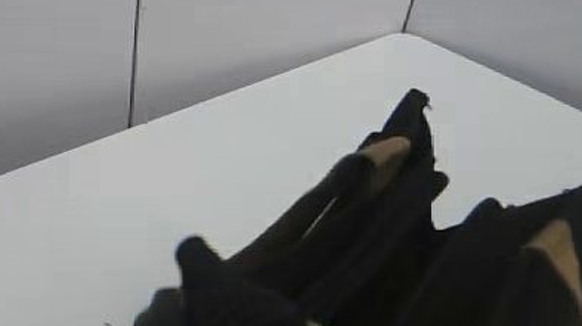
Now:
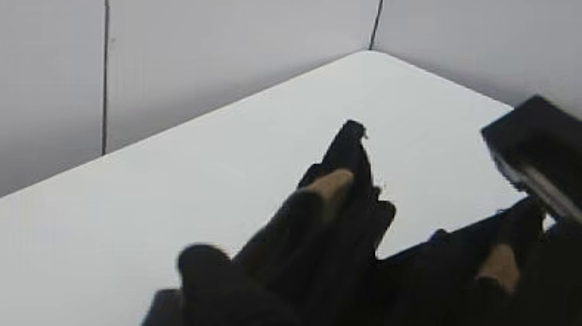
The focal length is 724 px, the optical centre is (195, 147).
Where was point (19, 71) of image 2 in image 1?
[48, 36]
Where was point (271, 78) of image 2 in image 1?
[302, 57]
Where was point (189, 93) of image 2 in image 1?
[219, 68]
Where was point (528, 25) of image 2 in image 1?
[574, 13]
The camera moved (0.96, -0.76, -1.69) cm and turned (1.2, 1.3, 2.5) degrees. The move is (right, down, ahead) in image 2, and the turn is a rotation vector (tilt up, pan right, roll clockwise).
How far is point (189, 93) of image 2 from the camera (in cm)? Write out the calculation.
In image 1: (219, 68)
Lens distortion: small
Corrected for the turn = (219, 68) rotated by (-1.2, -1.3, -2.5) degrees = (199, 83)
Parallax in x = 199 − 189 = 10 px
Pixels from centre = 199 − 195 = 4 px
Depth = (focal length × move right − pixels from centre × move ahead) ÷ parallax = (724 × 0.96 − 4 × (-1.69)) ÷ 10 = (695.04 − (-6.76)) ÷ 10 = 701.8 ÷ 10 = 70.2 cm
